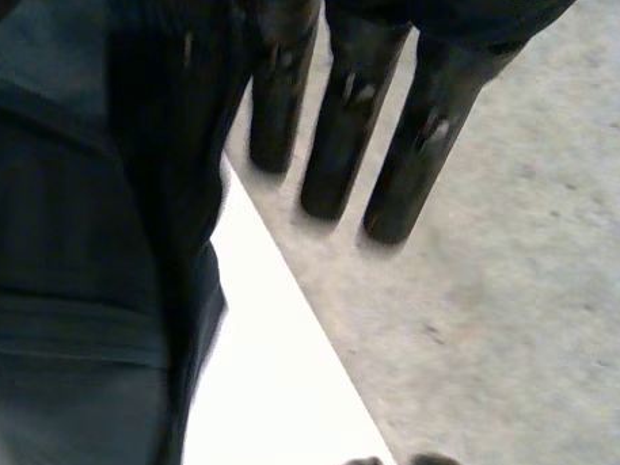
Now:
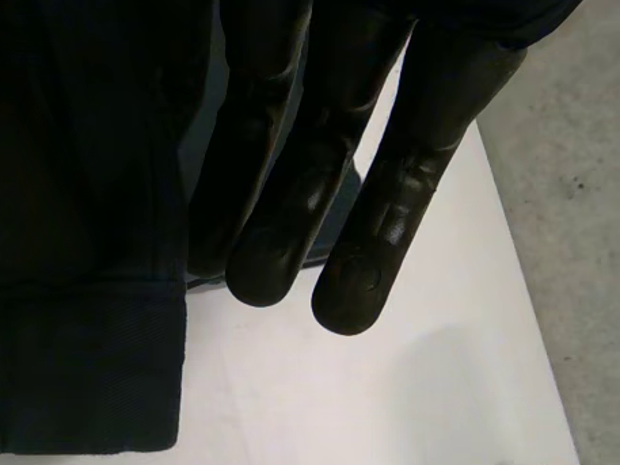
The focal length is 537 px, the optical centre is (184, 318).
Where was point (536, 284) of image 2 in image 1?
[308, 286]
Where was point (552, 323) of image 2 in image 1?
[331, 321]
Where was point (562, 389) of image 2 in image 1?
[355, 383]
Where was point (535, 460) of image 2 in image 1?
[345, 458]
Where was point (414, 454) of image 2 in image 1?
out of view
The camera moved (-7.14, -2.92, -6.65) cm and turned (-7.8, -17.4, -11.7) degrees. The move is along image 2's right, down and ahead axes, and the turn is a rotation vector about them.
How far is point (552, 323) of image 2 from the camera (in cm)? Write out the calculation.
In image 1: (331, 321)
Lens distortion: small
Without the rotation = (331, 321) rotated by (7.8, 17.4, 11.7) degrees = (533, 295)
Shift in y = 295 − 323 = -28 px
Pixels from centre = 295 − 318 = -23 px
Depth = (focal length × move down − pixels from centre × move ahead) ÷ shift = (537 × (-2.92) − (-23) × (-6.65)) ÷ (-28) = (-1568.04 − 152.95) ÷ (-28) = -1720.99 ÷ (-28) = 61.5 cm
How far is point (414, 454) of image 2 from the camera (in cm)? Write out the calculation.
In image 1: out of view, so can't triangulate
Depth ≈ 35.8 cm
